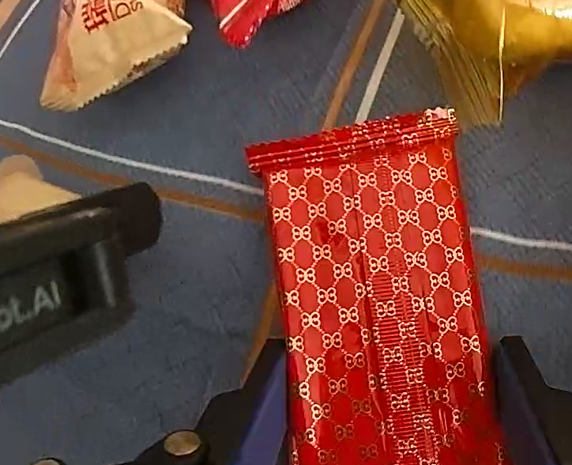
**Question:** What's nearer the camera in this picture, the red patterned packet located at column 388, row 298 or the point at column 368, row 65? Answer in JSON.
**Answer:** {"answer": "red patterned packet located at column 388, row 298"}

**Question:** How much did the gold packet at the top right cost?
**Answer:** Can't tell from the photo

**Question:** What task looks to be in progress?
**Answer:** Gripping a packaged item

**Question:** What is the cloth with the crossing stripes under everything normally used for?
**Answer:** It's normally used to cover and protect a surface such as a table.

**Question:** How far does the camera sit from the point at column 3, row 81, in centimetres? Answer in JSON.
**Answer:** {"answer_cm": 20.3}

